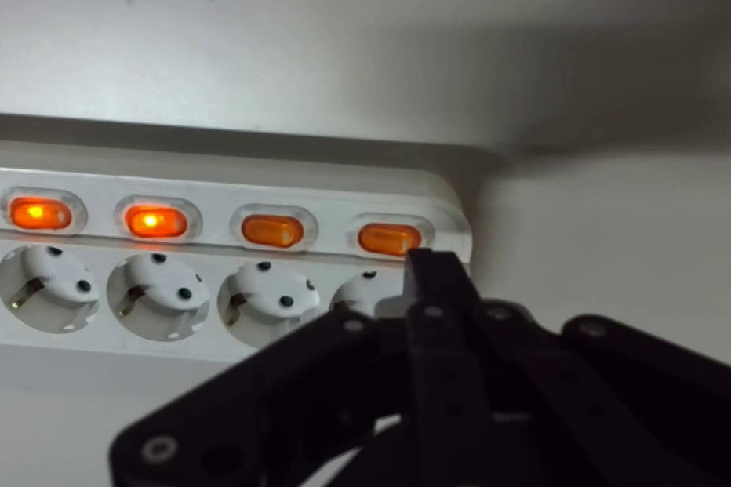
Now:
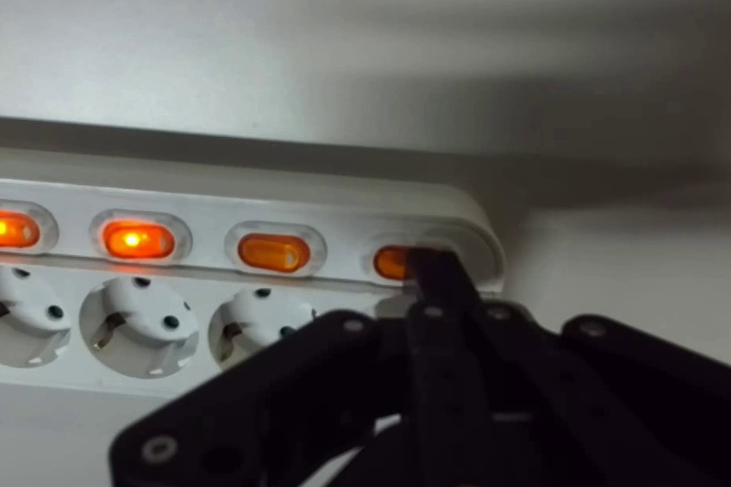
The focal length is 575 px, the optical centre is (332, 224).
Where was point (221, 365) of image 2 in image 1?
[229, 329]
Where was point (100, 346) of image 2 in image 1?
[124, 314]
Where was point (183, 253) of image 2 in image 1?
[195, 232]
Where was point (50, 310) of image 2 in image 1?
[79, 284]
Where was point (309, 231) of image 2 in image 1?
[302, 212]
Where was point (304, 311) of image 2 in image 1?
[300, 282]
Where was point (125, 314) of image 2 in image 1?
[145, 287]
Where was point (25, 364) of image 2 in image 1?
[60, 330]
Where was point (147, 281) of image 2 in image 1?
[164, 257]
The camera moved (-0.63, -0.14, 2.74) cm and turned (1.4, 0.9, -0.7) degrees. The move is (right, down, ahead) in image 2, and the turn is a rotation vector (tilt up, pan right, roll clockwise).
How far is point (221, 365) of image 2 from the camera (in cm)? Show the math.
In image 1: (229, 329)
Lens distortion: small
Without the rotation = (229, 329) rotated by (-1.4, -0.9, 0.7) degrees = (218, 343)
Shift in y = 343 - 365 = -22 px
Pixels from centre = 343 - 224 = 119 px
Depth = (focal length × move down - pixels from centre × move ahead) / shift = (575 × (-0.14) - 119 × 2.74) / (-22) = (-80.5 - 326.06) / (-22) = -406.56 / (-22) = 18.5 cm
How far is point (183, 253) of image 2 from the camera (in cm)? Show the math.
In image 1: (195, 232)
Lens distortion: small
Without the rotation = (195, 232) rotated by (-1.4, -0.9, 0.7) degrees = (185, 244)
Shift in y = 244 - 253 = -9 px, too small to triangulate
Depth by eye ≈ 17.8 cm
